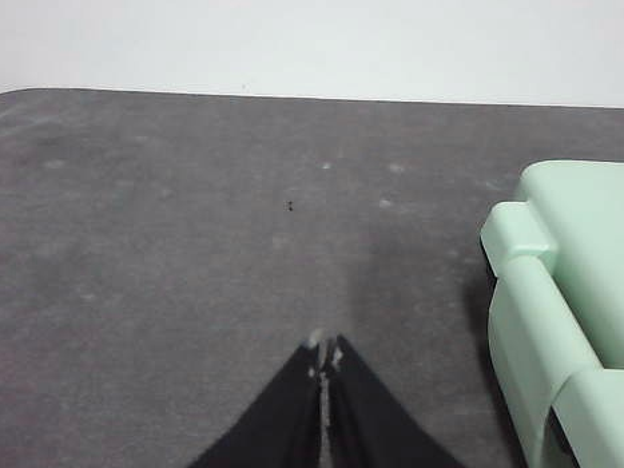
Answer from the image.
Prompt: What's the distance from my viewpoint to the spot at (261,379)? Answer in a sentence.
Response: Along the camera's viewing axis, the spot at (261,379) is 31.4cm out.

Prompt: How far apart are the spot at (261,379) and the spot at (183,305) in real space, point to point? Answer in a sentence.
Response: The Euclidean distance from the spot at (261,379) to the spot at (183,305) measures 7.7cm.

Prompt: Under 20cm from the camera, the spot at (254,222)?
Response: no

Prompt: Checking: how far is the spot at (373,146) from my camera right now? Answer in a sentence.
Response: The z-distance from the camera to the spot at (373,146) is 58.7cm.

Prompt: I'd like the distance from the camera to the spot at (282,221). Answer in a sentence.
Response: Measured from the camera, the spot at (282,221) is 45.5cm away.

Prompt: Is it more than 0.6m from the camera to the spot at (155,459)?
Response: no

